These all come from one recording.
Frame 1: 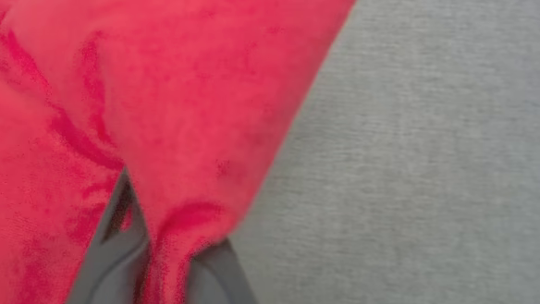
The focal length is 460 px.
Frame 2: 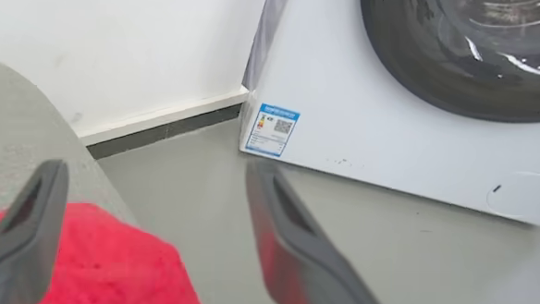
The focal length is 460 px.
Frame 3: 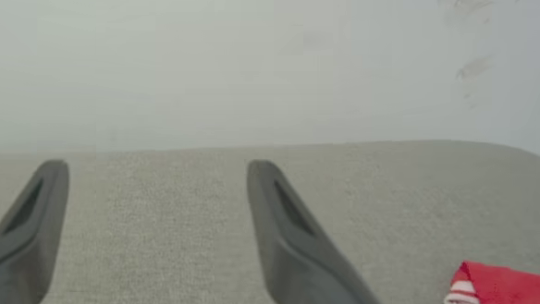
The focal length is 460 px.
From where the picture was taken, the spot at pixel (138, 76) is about 581 mm away.
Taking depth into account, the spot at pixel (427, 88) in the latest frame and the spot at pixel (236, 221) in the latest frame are 399 mm apart.
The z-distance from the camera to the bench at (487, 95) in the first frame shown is 231 mm.
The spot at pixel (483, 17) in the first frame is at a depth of 244 mm.
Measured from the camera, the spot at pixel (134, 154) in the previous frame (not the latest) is 858 mm away.
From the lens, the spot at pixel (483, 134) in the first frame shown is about 225 mm away.
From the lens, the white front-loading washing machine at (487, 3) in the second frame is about 710 mm away.
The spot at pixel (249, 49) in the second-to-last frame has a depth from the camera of 855 mm.
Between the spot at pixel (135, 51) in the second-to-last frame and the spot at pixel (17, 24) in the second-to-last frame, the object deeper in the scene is the spot at pixel (135, 51) in the second-to-last frame.
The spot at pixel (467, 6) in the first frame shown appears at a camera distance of 245 mm.
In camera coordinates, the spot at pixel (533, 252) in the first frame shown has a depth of 214 mm.
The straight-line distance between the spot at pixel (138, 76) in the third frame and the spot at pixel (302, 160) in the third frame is 262 mm.
